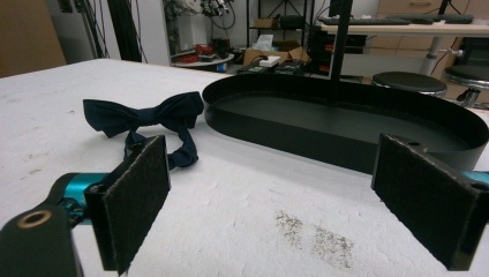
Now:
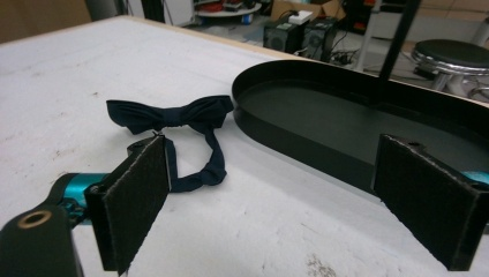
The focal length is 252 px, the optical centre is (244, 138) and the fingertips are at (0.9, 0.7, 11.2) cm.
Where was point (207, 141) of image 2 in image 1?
[180, 137]
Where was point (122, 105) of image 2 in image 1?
[99, 104]
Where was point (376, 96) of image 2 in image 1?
[332, 96]
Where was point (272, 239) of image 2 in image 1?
[242, 203]
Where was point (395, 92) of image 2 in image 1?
[348, 92]
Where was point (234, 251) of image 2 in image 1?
[206, 214]
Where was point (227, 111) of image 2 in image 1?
[198, 111]
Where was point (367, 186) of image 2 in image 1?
[329, 157]
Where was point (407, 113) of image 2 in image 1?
[362, 108]
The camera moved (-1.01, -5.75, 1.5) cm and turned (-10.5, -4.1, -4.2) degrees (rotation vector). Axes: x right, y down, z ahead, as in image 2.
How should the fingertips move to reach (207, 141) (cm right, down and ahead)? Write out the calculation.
In image 1: (180, 137)
Lens distortion: small
Without the rotation = (180, 137) rotated by (10.5, 4.1, 4.2) degrees = (200, 87)
Shift in y = 87 - 141 = -54 px
Pixels from centre = 87 - 138 = -51 px
Depth = (focal length * move down - pixels from centre * move ahead) / shift = (252 * (-5.75) - (-51) * 1.5) / (-54) = (-1449 - (-76.5)) / (-54) = -1372.5 / (-54) = 25.4 cm
Right of the camera = (x - centre x) * depth / focal length = (207 - 244) * 25.4 / 252 = -3.7 cm
Down from the camera = (y - centre y) * depth / focal length = (141 - 138) * 25.4 / 252 = 0.3 cm
Offset = (right, down, depth) - fingertips = (-3.7, 0.3, 25.4) - (0.9, 0.7, 11.2) = (-4.6, -0.4, 14.2) cm
Between the fingers? no
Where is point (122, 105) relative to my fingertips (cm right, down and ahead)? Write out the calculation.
In image 1: (99, 104)
Lens distortion: small
Without the rotation = (99, 104) rotated by (10.5, 4.1, 4.2) degrees = (121, 47)
Shift in y = 47 - 105 = -58 px
Pixels from centre = 47 - 138 = -91 px
Depth = (focal length * move down - pixels from centre * move ahead) / shift = (252 * (-5.75) - (-91) * 1.5) / (-58) = (-1449 - (-136.5)) / (-58) = -1312.5 / (-58) = 22.6 cm
Right of the camera = (x - centre x) * depth / focal length = (122 - 244) * 22.6 / 252 = -10.9 cm
Down from the camera = (y - centre y) * depth / focal length = (105 - 138) * 22.6 / 252 = -3.0 cm
Offset = (right, down, depth) - fingertips = (-10.9, -3.0, 22.6) - (0.9, 0.7, 11.2) = (-11.8, -3.7, 11.4) cm
Between the fingers? no
